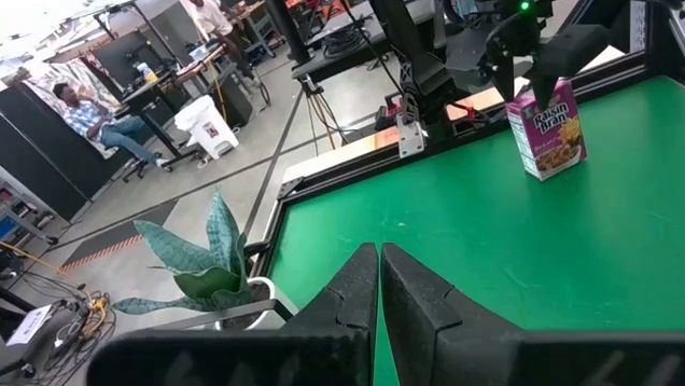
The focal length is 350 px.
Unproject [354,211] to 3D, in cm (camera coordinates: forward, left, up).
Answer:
(65.8, -2.3, -3.6)

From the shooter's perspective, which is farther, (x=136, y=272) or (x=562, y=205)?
(x=136, y=272)

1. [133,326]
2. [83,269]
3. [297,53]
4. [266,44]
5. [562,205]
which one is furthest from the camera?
[266,44]

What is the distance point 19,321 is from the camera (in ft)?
9.526

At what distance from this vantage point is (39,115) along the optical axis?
445.8cm

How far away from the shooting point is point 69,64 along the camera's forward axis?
4445mm

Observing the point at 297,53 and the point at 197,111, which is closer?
the point at 297,53

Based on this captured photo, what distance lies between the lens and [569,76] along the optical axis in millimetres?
353

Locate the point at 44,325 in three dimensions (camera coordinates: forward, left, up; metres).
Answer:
(2.594, 2.223, -0.985)

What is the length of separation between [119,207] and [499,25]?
4.846 meters

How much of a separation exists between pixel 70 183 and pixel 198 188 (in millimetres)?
2421

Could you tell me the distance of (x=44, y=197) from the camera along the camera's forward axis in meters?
4.376

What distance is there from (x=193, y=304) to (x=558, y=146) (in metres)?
0.519

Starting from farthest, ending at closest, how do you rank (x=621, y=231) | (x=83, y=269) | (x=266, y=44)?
(x=266, y=44) > (x=83, y=269) > (x=621, y=231)

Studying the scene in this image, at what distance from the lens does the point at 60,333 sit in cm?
251.3

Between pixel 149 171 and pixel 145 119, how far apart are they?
99.9 cm

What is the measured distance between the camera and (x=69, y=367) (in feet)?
7.305

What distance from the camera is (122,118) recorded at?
4.137 meters

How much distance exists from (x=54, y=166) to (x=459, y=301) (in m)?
5.813

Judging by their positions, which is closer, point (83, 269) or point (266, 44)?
point (83, 269)

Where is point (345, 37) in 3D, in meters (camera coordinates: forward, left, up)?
(1.042, -0.008, 0.464)

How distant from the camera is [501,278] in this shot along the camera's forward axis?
42.0 cm

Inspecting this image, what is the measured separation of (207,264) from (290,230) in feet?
0.862
